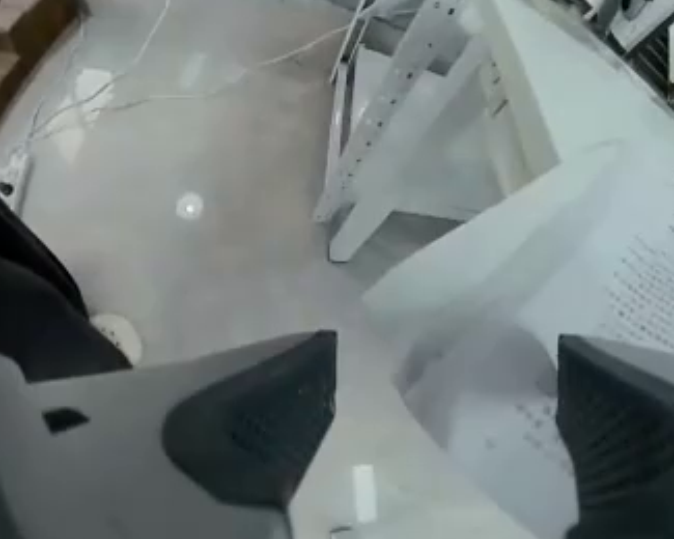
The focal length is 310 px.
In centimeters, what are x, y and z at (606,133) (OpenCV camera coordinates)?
(20.5, -9.7, 16.5)

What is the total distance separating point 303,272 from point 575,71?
2.563ft

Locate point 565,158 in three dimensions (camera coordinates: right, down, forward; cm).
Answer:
(12.6, -5.8, 13.6)

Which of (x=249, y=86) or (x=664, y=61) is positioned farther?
(x=664, y=61)

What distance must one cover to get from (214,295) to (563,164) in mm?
821

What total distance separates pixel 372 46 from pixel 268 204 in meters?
0.680

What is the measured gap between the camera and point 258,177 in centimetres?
91.5

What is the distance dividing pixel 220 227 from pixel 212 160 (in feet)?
0.672

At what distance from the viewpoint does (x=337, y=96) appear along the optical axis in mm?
930

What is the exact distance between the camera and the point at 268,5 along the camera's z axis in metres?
0.835

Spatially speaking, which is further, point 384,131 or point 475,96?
point 384,131

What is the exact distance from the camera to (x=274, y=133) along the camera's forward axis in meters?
0.960

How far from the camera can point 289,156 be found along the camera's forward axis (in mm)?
952

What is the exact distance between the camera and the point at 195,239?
840 millimetres

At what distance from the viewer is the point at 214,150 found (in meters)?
0.901

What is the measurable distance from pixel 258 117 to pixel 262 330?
2.111 ft

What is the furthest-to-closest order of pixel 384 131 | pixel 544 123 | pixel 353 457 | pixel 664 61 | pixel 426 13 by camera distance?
pixel 664 61 > pixel 353 457 > pixel 384 131 > pixel 426 13 > pixel 544 123

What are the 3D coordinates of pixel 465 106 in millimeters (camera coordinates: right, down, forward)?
(146, -190, 312)

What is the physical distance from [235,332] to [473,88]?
75.2cm

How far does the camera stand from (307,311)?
86.6cm

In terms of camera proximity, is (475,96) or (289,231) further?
(289,231)

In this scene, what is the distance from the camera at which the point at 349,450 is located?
2.662ft

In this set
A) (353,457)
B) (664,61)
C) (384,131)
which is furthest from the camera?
(664,61)
